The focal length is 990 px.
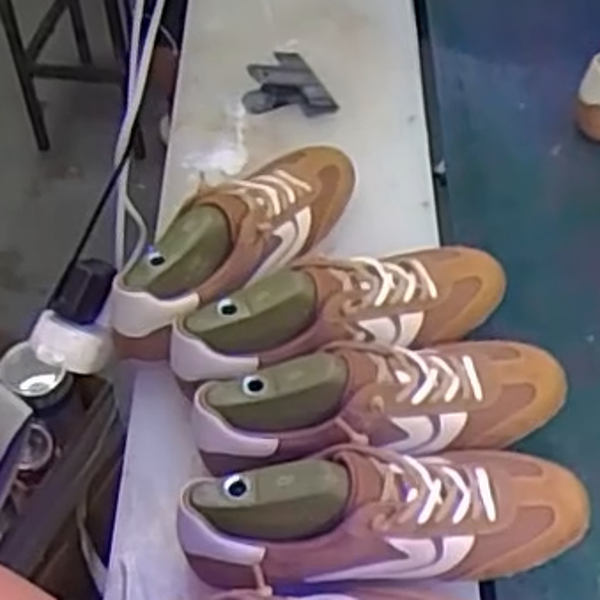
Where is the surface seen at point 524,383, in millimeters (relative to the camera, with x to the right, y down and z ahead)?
(156, 58, 688)

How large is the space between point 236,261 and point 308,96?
0.280 metres

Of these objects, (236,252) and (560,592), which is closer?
(560,592)

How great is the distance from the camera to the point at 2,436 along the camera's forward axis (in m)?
1.073

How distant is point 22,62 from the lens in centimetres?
213.3

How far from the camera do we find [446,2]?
4.260ft

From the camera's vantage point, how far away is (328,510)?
591 mm

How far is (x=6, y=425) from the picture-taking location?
106.2 centimetres

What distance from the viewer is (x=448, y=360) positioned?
681mm

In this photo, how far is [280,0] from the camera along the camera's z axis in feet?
3.818

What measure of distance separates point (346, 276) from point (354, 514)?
0.191m

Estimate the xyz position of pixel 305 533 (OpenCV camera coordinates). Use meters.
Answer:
(0.003, 0.142, 0.598)

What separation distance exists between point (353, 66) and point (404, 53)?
0.180 feet

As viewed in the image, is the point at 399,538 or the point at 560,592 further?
the point at 560,592

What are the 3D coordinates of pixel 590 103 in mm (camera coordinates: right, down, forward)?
(283, -191, 977)

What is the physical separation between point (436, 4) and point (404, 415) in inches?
31.86

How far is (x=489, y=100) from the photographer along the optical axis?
1.032 meters

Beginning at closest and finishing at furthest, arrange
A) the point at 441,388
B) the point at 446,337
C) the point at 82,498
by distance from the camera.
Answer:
1. the point at 441,388
2. the point at 446,337
3. the point at 82,498

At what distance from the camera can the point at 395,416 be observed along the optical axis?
0.649 meters

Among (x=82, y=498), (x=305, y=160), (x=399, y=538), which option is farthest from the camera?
(x=82, y=498)

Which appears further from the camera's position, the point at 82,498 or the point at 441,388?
the point at 82,498

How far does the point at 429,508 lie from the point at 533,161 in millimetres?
470

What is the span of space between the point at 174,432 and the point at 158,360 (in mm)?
57
